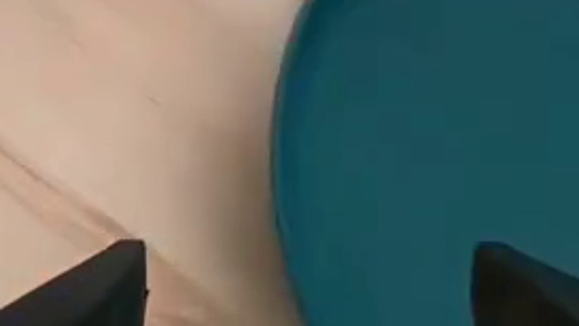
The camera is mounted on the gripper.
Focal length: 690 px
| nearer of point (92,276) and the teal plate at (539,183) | point (92,276) |
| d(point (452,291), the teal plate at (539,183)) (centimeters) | 5 |
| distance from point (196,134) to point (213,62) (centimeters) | 3 |
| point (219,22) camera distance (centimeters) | 23 |
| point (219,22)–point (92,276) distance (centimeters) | 15 |
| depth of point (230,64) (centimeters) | 22 |
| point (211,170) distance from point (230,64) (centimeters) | 4 |
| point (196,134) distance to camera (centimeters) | 20 |
